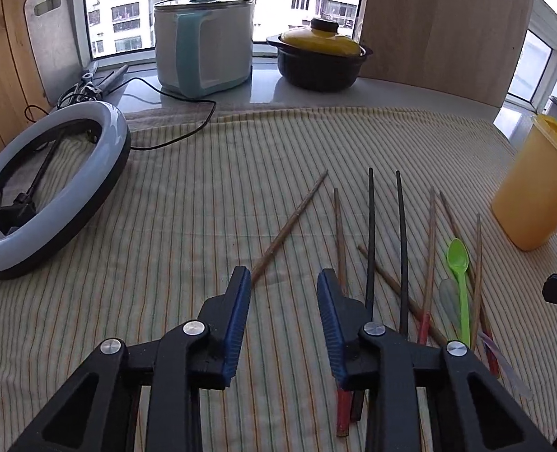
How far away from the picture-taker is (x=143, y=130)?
302 mm

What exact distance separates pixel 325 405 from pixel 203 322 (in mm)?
126

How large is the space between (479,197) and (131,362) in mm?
393

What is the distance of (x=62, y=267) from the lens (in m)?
0.184

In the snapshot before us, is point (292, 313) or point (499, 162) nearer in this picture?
point (292, 313)

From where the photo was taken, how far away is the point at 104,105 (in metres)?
0.266

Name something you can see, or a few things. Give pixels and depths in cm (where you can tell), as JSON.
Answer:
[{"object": "green spoon", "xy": [458, 256], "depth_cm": 23.0}, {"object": "yellow lid", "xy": [318, 42], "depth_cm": 37.2}, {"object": "yellow container", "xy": [547, 186]}, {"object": "striped cloth", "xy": [144, 282], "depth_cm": 19.3}, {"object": "ring light", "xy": [46, 190]}]

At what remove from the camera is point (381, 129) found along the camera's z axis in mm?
367

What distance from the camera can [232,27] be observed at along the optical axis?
0.322m

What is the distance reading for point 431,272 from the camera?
217 mm

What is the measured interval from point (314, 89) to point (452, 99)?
1.297 ft

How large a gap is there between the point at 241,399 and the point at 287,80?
471mm

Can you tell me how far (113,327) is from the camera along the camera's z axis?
0.166 metres

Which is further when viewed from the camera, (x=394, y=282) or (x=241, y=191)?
(x=241, y=191)

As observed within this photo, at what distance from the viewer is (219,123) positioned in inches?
12.80

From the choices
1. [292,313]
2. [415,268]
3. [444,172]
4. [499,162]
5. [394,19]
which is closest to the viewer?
[292,313]

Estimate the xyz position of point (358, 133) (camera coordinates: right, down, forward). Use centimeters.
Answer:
(10.9, -12.5, 35.2)

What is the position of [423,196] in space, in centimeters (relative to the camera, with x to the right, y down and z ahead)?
(16.5, -3.2, 28.7)
